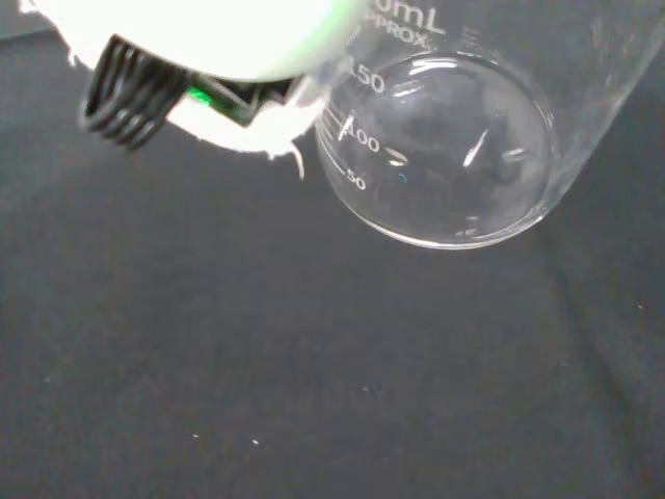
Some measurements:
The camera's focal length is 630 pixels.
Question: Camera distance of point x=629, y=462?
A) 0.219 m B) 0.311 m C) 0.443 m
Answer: A

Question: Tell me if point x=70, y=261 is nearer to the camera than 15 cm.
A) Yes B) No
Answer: B

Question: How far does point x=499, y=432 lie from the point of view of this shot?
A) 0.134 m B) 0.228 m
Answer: B

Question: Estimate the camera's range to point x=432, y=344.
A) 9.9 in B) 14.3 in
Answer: A

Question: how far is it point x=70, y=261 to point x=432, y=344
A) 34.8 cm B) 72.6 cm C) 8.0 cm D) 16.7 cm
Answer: D

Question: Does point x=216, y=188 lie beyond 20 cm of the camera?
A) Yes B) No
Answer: A

